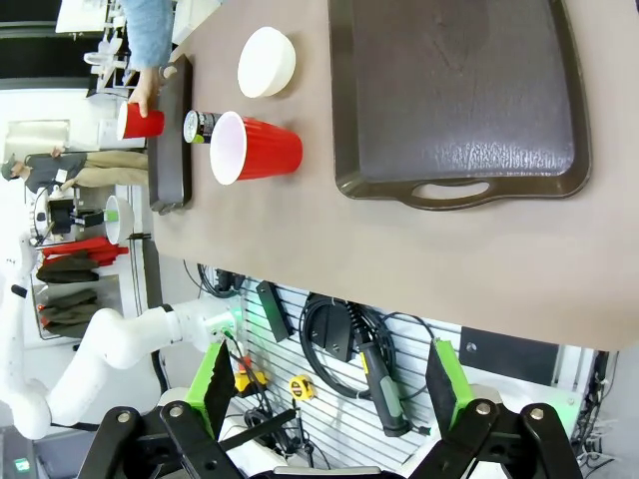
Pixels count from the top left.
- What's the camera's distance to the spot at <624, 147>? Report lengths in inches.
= 8.5
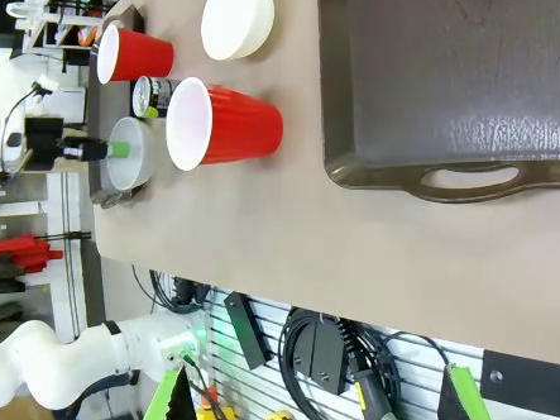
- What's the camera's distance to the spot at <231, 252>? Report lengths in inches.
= 24.3
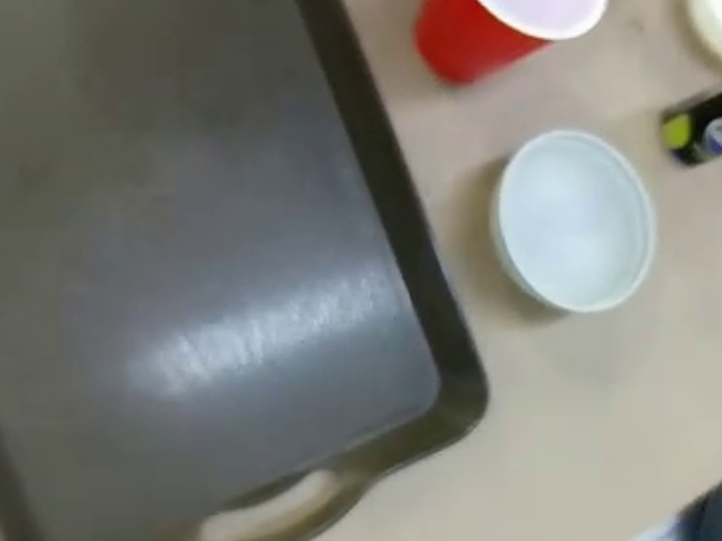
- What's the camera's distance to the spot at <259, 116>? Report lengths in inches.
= 16.2
